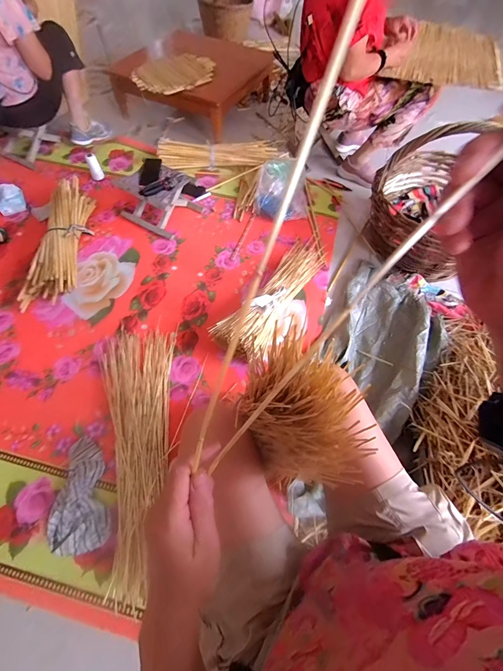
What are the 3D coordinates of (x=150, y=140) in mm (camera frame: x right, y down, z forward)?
(-597, -1152, 1753)

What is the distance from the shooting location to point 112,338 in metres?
0.998

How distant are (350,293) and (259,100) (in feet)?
4.969

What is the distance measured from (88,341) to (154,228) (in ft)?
1.780

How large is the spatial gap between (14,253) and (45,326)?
1.450 feet

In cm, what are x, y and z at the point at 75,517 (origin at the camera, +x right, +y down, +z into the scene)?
(-43.4, 45.0, 73.3)

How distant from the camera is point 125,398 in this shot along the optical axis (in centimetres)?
89.4

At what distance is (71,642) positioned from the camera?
65.4 cm

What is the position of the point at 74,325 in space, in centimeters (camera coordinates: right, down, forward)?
(-63.0, -3.6, 105.8)

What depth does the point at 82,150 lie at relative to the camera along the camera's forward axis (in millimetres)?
1614

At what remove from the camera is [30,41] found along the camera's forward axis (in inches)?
46.30

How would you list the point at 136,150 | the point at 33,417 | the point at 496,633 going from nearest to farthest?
the point at 496,633 < the point at 33,417 < the point at 136,150

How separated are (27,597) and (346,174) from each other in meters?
1.982

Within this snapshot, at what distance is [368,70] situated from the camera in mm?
1140

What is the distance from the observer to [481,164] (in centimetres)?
15.3

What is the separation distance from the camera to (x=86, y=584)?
2.303 ft

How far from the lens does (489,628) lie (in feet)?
0.652

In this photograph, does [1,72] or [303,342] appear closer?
[303,342]

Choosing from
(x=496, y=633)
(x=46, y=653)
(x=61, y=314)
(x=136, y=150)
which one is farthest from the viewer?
(x=136, y=150)

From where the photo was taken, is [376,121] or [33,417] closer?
[33,417]

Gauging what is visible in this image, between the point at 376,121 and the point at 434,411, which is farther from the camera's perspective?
the point at 376,121

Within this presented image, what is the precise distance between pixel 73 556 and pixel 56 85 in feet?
6.561

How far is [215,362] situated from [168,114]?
4.896 ft
